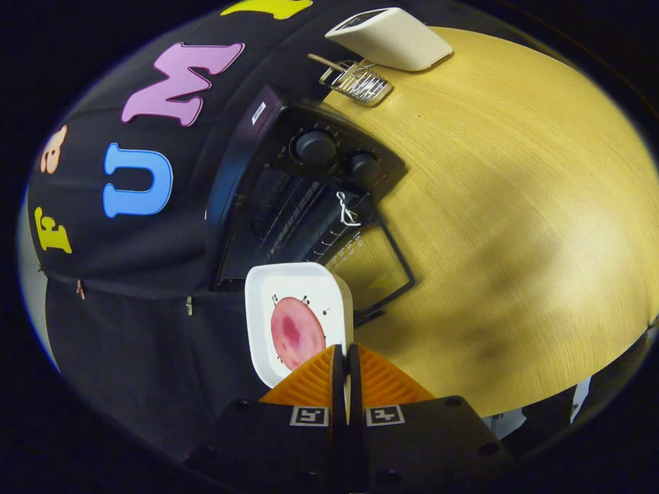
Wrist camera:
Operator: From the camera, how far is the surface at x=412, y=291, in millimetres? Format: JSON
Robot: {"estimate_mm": 274}
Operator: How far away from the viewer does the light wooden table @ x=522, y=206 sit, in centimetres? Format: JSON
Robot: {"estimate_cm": 17.1}
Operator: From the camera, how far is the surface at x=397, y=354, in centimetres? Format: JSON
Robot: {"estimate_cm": 27.6}
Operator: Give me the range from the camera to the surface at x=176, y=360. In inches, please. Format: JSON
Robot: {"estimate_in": 21.5}
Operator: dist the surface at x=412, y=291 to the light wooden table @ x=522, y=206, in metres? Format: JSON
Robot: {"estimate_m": 0.185}
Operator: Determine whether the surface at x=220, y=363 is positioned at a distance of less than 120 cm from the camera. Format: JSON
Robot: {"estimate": true}
